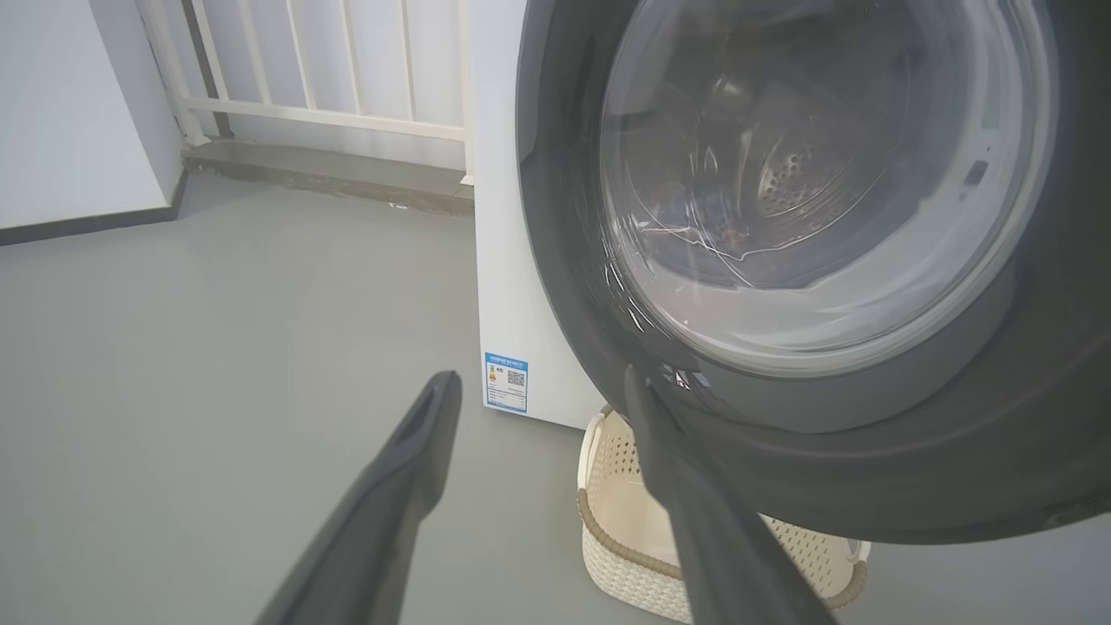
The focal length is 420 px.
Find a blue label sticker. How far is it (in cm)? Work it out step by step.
Pixel: (505, 382)
Opposite edges: (485, 383), (528, 383)
Apparent size = 528 - 485 = 43 px
Actual size ~ 7.1 cm
Depth = focal length * actual size / apparent size = 420 * 7.1 / 43 = 69.3 cm
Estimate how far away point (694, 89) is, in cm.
40.1
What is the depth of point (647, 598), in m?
0.448
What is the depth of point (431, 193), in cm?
135.5
